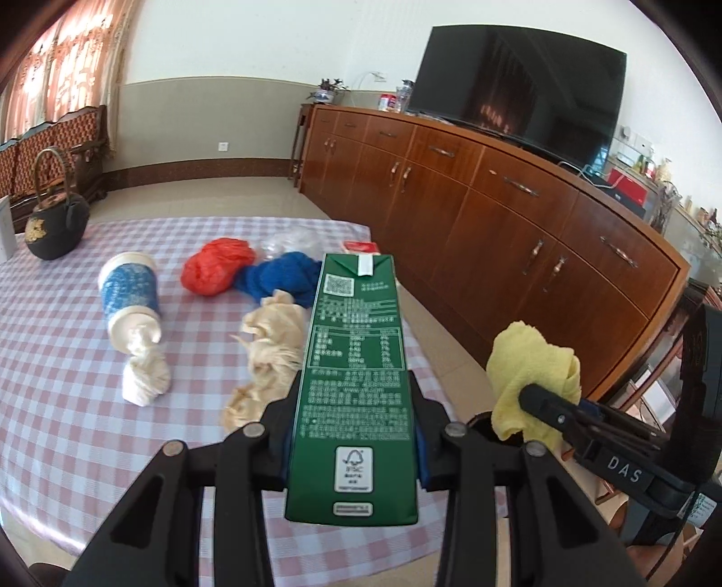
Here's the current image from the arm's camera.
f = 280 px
Which is farther from the spot the photo was taken from, the green milk carton or the blue cloth @ [294, 274]? -> blue cloth
For my lab report, what is the width of the green milk carton? Use cm. Roughly is fine. Leave out the unit. -> 4
Who is nearer to the camera, the red plastic bag or the blue-patterned paper cup? -> blue-patterned paper cup
